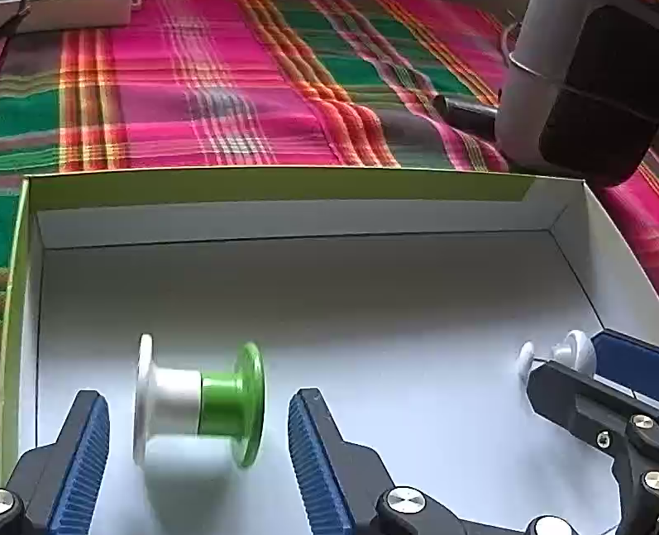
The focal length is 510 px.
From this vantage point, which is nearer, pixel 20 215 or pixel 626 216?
pixel 20 215

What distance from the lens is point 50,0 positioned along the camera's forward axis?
247mm

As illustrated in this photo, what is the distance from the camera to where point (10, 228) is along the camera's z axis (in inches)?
6.30

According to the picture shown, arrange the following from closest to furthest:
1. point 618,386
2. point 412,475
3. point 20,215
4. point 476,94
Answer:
point 20,215
point 412,475
point 618,386
point 476,94

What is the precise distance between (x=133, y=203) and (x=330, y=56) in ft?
0.683

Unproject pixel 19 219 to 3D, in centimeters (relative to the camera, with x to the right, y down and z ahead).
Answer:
(-8.6, -1.4, 12.3)

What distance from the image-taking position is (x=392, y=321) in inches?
7.22

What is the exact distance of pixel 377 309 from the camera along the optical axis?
0.606 feet

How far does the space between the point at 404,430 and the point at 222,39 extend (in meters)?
0.256

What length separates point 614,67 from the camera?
22.8 centimetres

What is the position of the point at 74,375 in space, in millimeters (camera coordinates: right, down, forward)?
(-74, 33, 135)

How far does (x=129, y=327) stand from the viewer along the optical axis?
0.494 ft

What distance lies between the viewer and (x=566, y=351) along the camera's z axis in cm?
17.6

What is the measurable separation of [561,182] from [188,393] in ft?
0.628

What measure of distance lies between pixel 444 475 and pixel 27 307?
13.8 centimetres

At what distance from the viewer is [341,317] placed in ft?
0.584

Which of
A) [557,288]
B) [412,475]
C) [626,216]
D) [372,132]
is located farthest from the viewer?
[626,216]

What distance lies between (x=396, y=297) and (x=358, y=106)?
12.4cm

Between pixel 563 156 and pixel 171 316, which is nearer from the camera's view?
pixel 171 316

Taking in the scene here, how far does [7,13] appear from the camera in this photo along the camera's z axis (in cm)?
23.9

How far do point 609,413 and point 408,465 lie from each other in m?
0.066

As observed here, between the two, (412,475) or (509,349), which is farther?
(509,349)

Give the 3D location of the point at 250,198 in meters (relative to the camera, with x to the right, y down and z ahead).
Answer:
(-0.026, -0.024, 0.171)
